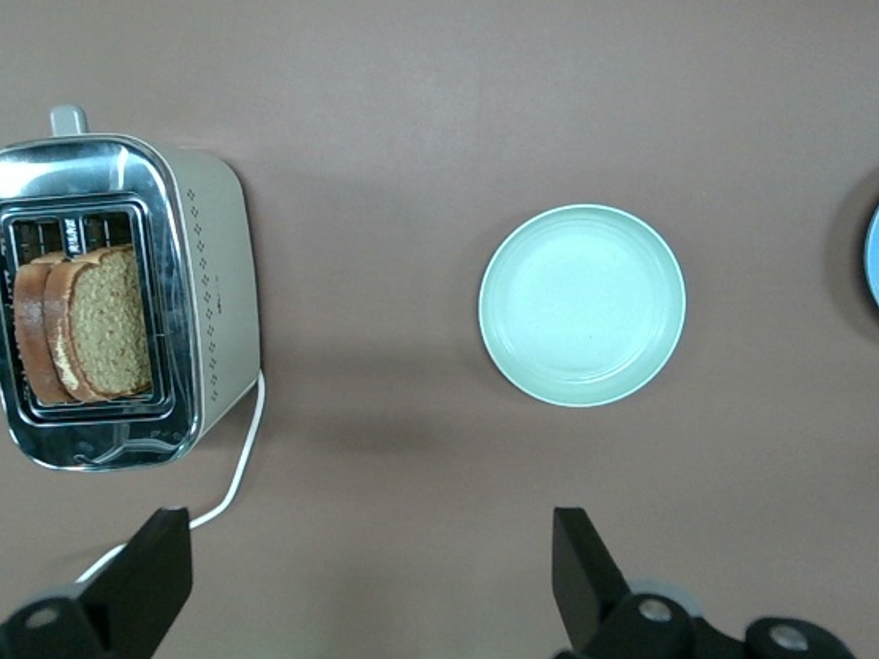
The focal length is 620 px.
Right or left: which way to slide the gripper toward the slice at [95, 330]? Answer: left
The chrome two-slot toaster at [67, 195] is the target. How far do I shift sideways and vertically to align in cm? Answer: left by 23.3 cm, up by 10.2 cm
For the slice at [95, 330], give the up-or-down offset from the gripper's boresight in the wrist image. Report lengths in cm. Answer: up by 0.9 cm
